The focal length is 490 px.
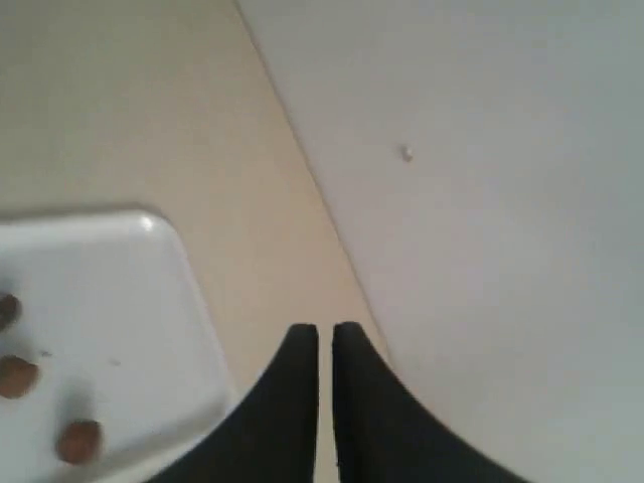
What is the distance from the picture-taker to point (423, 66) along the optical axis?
1.503 ft

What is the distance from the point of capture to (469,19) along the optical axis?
16.49 inches

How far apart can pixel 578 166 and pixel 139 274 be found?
338 millimetres

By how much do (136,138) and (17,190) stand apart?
12.7cm

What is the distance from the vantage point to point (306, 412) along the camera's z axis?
3.15 inches

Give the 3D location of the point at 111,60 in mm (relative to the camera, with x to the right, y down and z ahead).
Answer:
(-222, -170, 531)

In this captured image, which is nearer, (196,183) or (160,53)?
(196,183)

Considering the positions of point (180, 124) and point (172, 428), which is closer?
point (172, 428)

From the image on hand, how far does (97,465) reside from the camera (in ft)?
1.000

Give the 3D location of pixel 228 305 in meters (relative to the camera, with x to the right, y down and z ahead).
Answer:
(-0.078, 0.072, 0.425)

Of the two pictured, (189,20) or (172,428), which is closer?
(172,428)

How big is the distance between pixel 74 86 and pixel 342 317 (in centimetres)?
34.3

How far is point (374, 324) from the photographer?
51.5 cm

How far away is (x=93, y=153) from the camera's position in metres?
0.442

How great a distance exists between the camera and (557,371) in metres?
0.372

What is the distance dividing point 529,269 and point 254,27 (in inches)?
19.16

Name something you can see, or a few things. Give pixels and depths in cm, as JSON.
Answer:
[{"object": "tray", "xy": [120, 292], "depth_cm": 37.5}]

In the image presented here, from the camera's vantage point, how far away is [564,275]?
367mm
